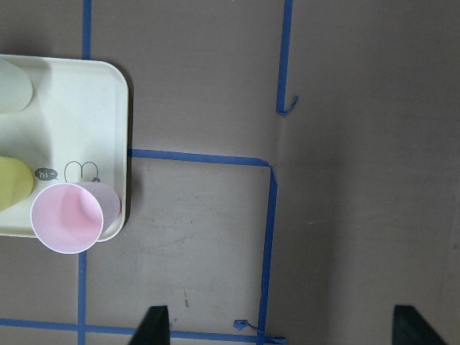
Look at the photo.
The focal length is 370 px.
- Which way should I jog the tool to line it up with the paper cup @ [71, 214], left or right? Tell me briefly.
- The paper cup @ [71, 214]? left.
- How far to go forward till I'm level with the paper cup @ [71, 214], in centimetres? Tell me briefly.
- 28.3 cm or so.
